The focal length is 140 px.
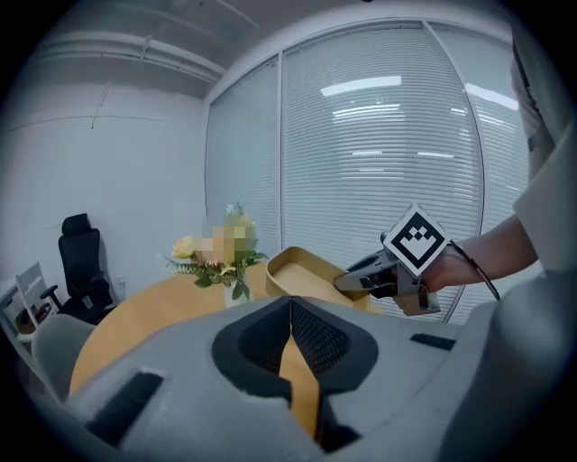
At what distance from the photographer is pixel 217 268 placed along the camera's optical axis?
8.80 inches

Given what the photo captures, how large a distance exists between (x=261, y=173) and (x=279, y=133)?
29.9cm

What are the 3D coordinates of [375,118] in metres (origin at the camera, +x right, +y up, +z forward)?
(0.429, 0.559, 0.496)

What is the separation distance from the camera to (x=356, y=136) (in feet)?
1.870

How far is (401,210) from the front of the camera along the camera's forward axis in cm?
52.4

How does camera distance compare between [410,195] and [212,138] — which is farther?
[212,138]

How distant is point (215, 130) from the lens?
3.922 feet

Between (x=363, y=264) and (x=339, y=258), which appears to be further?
(x=339, y=258)

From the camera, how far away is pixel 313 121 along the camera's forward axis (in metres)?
0.666

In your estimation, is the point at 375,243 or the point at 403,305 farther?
the point at 375,243

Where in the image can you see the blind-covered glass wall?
(379, 162)

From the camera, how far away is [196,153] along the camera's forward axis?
4.450 ft

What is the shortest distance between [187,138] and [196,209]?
2.999ft

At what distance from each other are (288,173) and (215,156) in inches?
38.15

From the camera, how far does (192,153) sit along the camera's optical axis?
132.8 cm

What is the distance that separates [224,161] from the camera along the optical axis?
1156 millimetres

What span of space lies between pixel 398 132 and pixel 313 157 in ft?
1.514

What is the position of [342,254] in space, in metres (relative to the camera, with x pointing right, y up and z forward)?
(0.292, -0.130, 0.718)
